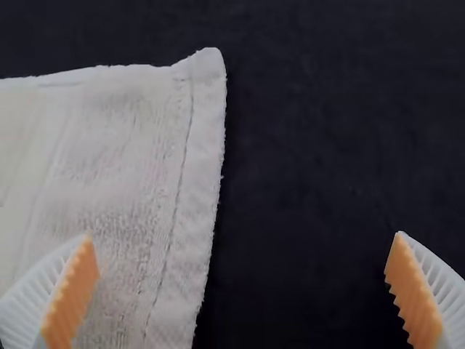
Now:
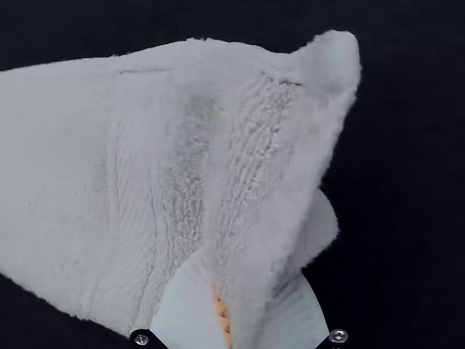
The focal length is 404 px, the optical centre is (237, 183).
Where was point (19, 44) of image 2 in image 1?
out of view
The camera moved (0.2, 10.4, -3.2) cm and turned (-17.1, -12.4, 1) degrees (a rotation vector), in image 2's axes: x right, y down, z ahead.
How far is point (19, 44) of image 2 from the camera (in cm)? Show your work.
In image 1: out of view, so can't triangulate
Estimated depth: about 21.2 cm
